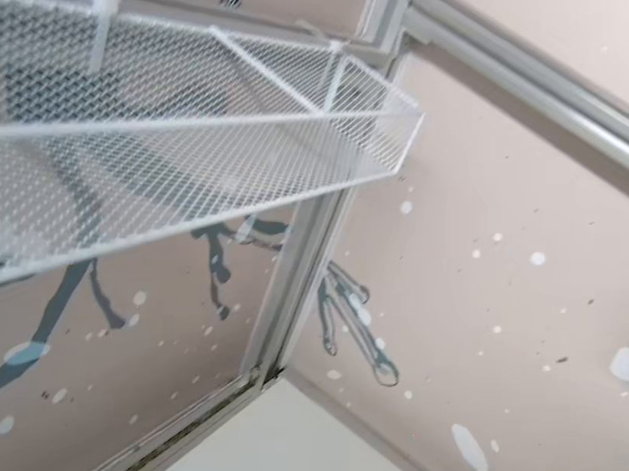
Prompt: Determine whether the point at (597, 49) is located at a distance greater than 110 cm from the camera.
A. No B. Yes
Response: A. No

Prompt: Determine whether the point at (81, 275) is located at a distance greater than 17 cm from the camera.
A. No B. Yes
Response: B. Yes

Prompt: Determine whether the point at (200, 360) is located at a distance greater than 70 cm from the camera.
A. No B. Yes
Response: A. No

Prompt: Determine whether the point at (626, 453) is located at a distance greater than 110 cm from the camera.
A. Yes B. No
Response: B. No

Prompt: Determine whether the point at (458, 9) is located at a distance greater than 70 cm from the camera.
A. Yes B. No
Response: B. No

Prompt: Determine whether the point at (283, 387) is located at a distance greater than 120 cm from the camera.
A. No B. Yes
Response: A. No

